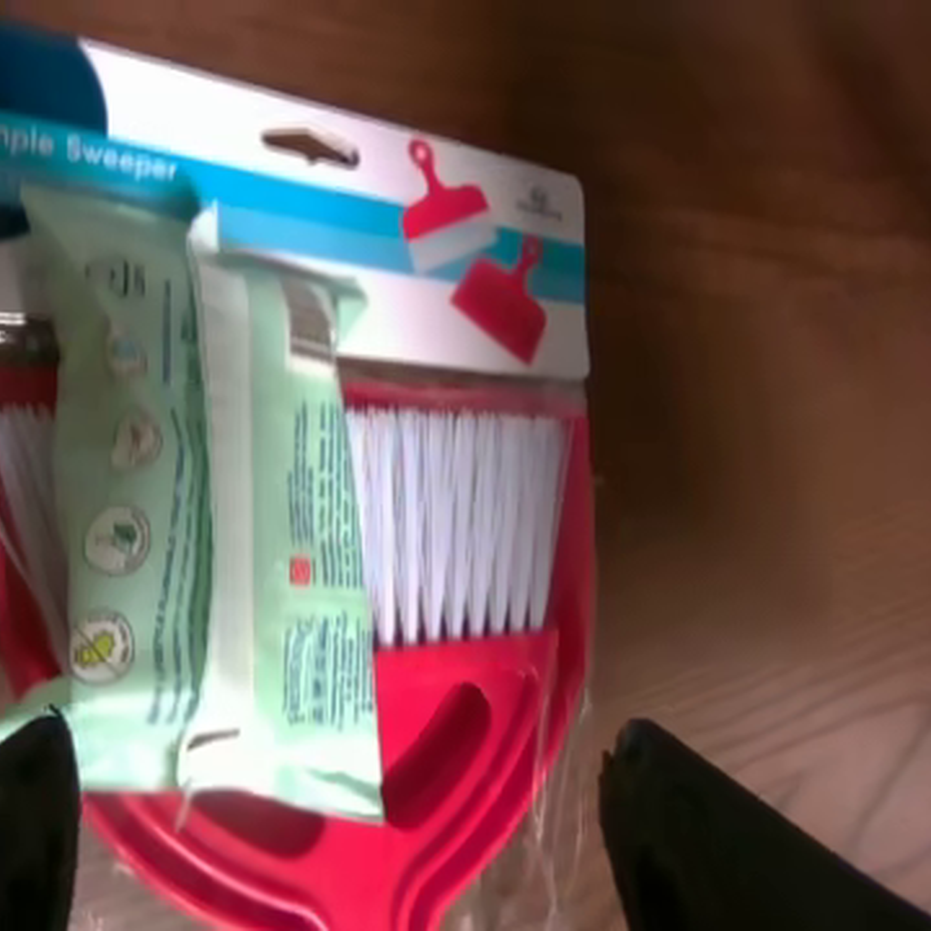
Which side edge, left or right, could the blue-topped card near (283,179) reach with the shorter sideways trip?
left
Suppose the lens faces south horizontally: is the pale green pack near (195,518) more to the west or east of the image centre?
east
